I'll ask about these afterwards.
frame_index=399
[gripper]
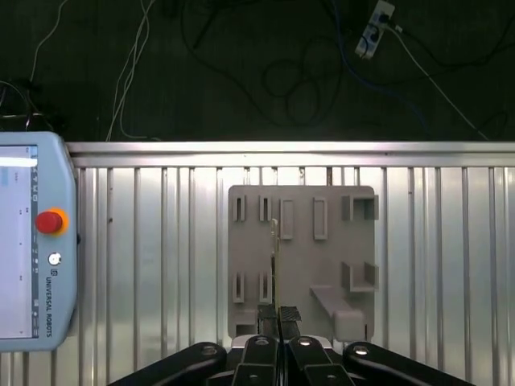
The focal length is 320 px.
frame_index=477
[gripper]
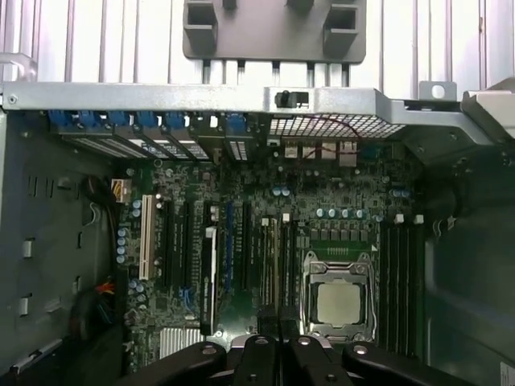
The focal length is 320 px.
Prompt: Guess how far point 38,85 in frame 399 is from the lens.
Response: 130.0 cm

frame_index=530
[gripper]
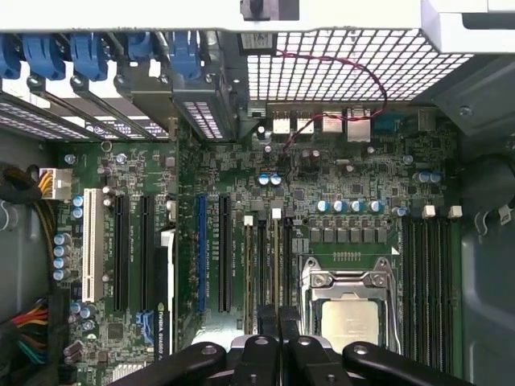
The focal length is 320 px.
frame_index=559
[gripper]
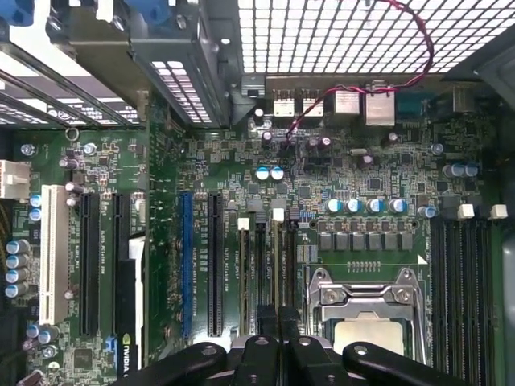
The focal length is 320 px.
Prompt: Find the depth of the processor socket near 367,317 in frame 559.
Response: 19.9 cm

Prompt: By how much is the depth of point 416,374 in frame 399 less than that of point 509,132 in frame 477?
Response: 9.8 cm

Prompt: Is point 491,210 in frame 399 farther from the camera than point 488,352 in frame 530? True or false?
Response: True

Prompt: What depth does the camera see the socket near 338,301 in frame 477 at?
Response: 32.3 cm

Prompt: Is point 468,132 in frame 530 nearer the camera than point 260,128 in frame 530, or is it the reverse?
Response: Point 468,132 in frame 530

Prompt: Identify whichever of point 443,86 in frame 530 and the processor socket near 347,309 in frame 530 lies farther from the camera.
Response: The processor socket near 347,309 in frame 530

